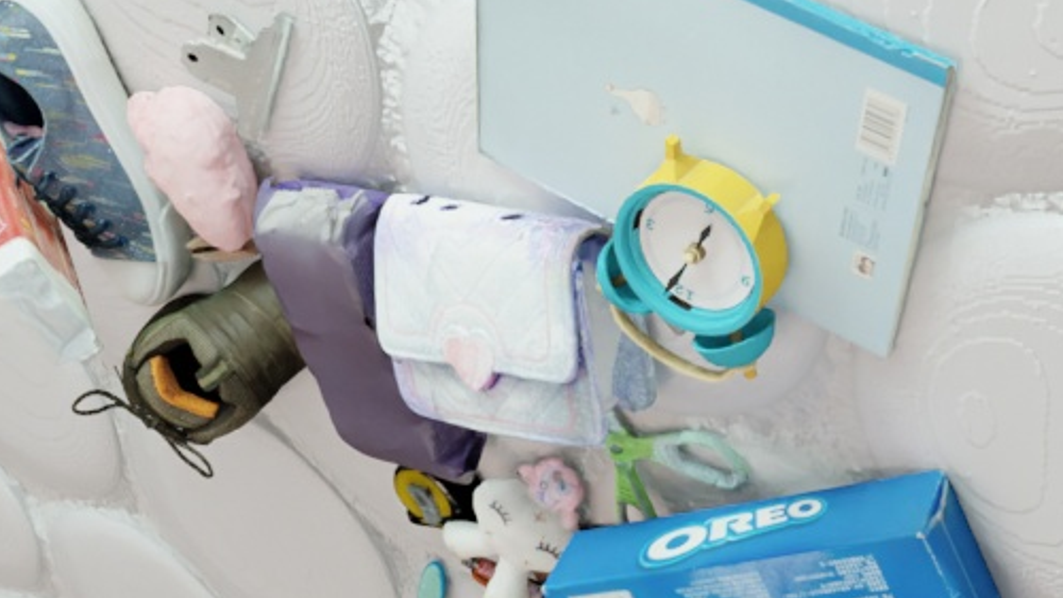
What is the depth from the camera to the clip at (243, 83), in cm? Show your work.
Opposite edges: (243, 22), (243, 139)
Real span across the line of sight: about 6.6 cm
Span in the image = 139 - 22 = 117 px
Focal length: about 1950 px
Depth = focal length * real span / span in the image = 1950 * 6.6 / 117 = 110.0 cm
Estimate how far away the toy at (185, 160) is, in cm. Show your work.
Opposite edges: (160, 88), (242, 251)
Real span across the line of sight: about 11.2 cm
Span in the image = sqrt((242 - 160)^2 + (251 - 88)^2) = 182 px
Depth = focal length * real span / span in the image = 1950 * 11.2 / 182 = 120.0 cm
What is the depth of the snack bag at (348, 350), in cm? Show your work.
Opposite edges: (316, 181), (436, 478)
Real span across the line of sight: about 19.5 cm
Span in the image = sqrt((436 - 316)^2 + (478 - 181)^2) = 320 px
Depth = focal length * real span / span in the image = 1950 * 19.5 / 320 = 118.8 cm
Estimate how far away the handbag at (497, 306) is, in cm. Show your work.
Opposite edges: (384, 351), (643, 353)
Real span across the line of sight: about 14.4 cm
Span in the image = sqrt((643 - 384)^2 + (353 - 351)^2) = 259 px
Depth = focal length * real span / span in the image = 1950 * 14.4 / 259 = 108.4 cm
